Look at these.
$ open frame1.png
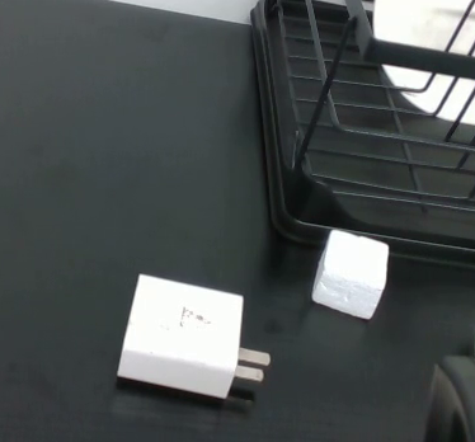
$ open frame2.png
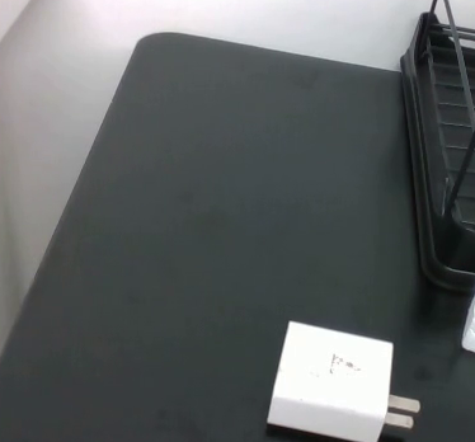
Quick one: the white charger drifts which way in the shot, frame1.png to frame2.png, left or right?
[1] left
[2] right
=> [2] right
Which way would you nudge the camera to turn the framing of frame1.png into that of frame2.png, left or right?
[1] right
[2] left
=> [2] left
